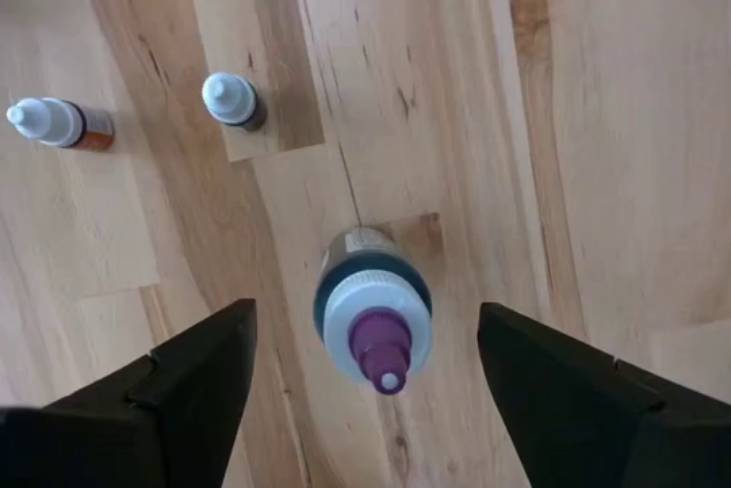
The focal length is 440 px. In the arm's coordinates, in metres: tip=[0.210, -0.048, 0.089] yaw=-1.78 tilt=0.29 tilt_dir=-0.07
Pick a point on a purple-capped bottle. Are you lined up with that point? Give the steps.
Purple-capped bottle: at (371, 315)
Spot straight below the gripper: (376, 324)
Gap right in the picture ~ -0.002 m
Gap up in the picture ~ 0.004 m
Picture right, in the arm's axes = (cos(yaw), sin(yaw)) = (cos(-1.78), sin(-1.78)) = (-0.208, -0.978)
Picture up, in the arm's axes = (-sin(yaw), cos(yaw)) = (0.978, -0.208)
Move = gap right * picture right + gap up * picture up = -0.002 * (-0.208, -0.978) + 0.004 * (0.978, -0.208) = (0.004, 0.001) m
Goal = tip + move = (0.210, -0.048) + (0.004, 0.001) = (0.214, -0.047) m
Distance to move = sqrt(0.004**2 + 0.001**2) = 0.004 m
Lined up (within 0.02 m)? 0.004 < 0.02, so yes
